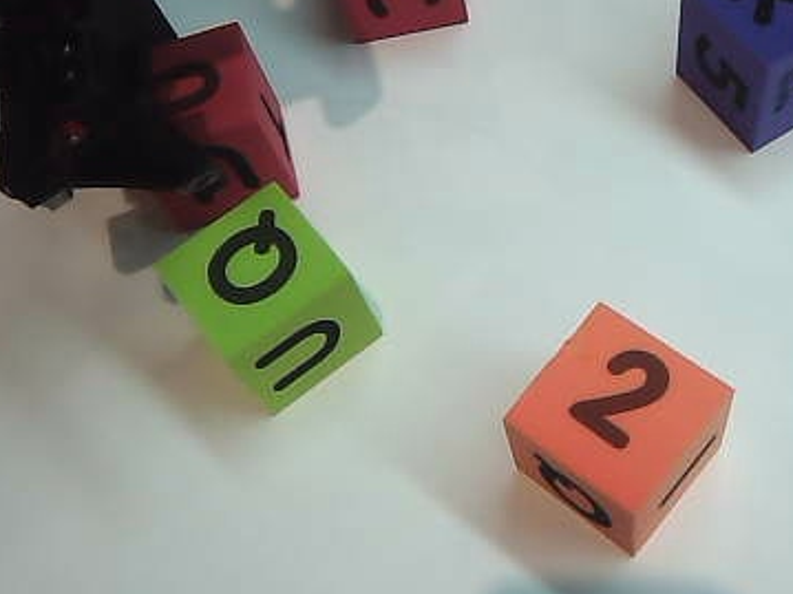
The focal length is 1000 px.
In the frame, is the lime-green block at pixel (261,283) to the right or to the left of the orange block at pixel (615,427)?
left

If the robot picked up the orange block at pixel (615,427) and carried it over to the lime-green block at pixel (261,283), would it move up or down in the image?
up

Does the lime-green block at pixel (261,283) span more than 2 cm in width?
yes

